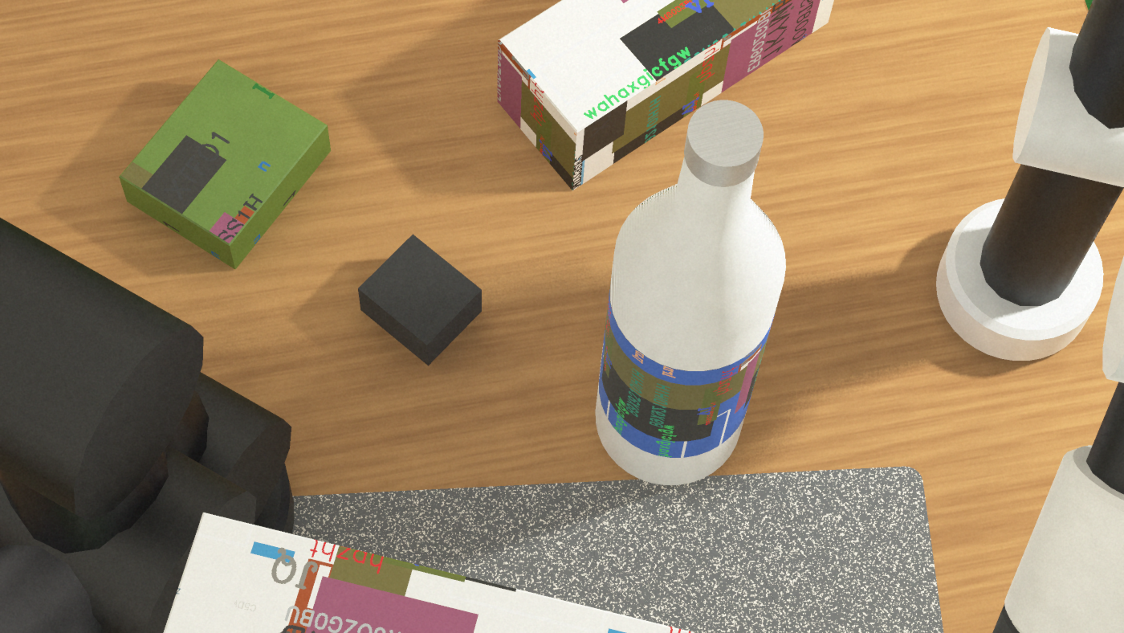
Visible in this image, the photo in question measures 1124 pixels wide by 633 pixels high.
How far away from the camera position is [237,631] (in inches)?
30.68

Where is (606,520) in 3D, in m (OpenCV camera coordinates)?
(0.023, 0.103, 1.117)

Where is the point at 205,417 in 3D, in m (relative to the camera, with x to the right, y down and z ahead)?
(-0.159, 0.045, 0.983)

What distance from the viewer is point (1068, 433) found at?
3.755 ft

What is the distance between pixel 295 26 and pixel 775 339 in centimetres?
32.1

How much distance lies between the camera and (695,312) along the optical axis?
0.946 meters

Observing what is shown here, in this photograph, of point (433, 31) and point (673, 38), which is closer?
point (673, 38)

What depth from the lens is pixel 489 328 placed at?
1.159 m

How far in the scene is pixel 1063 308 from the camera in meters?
1.135

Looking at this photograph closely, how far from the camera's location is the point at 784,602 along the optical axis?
3.614 feet

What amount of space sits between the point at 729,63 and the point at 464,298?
0.654 ft

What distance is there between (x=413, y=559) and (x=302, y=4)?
33.3 cm

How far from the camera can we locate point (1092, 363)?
116.1 centimetres

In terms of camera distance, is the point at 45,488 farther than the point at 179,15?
No

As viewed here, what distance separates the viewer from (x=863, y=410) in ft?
3.762

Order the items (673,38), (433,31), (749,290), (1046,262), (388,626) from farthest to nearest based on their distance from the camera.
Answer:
(433,31), (673,38), (1046,262), (749,290), (388,626)

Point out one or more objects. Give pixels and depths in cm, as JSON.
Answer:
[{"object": "box", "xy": [226, 163], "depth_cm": 116.1}, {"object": "bottle", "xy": [690, 308], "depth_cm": 94.4}]
